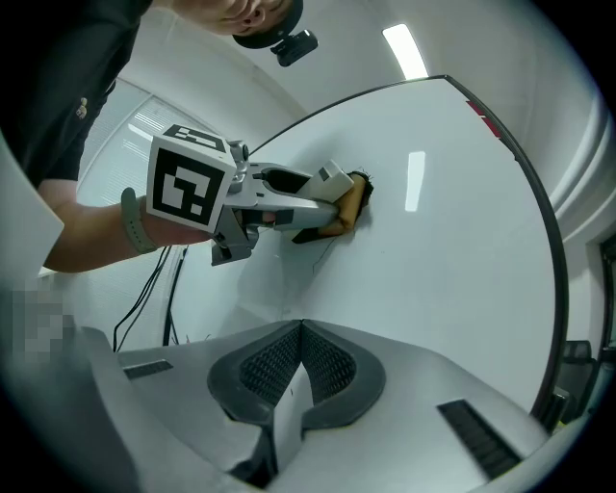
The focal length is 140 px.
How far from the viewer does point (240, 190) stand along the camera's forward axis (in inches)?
4.66

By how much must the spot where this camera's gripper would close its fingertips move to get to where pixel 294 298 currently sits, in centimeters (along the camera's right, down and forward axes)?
(-1.0, 1.5, 7.2)

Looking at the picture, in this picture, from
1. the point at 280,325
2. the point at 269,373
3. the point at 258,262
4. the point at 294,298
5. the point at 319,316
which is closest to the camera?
the point at 269,373

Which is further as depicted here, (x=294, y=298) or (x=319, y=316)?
(x=294, y=298)

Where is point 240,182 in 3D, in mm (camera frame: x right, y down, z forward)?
(-60, -55, 116)

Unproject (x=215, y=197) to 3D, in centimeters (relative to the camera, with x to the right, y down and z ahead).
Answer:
(-7.0, -3.6, 9.6)

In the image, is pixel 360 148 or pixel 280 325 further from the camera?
pixel 360 148

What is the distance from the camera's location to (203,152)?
75 millimetres

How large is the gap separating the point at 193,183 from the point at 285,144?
403mm

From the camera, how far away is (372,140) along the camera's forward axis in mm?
200

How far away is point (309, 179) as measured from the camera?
0.18 metres

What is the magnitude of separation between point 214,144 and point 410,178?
0.21 m

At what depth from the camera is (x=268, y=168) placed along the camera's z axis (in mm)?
168

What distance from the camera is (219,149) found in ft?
0.31

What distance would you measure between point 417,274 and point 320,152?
0.28m

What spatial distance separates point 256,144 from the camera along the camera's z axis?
143.6 cm

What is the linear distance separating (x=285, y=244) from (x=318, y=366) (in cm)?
17.4

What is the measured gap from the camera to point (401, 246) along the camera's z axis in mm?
128

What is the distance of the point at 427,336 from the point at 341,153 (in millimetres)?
281

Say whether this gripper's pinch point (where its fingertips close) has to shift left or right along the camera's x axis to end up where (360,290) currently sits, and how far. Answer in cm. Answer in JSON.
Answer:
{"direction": "right", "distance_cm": 6.0}

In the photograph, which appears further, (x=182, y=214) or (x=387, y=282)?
(x=387, y=282)

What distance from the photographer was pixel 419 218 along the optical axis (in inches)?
4.93

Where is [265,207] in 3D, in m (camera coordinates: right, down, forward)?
(-0.038, -0.034, 0.126)

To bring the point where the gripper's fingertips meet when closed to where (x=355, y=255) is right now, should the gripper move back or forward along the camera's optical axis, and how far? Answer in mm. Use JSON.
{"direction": "forward", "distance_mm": 47}

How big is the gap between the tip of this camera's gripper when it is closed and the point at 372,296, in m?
0.07

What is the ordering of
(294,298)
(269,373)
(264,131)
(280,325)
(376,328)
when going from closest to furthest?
(269,373)
(280,325)
(376,328)
(294,298)
(264,131)

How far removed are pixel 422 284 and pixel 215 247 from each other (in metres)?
0.24
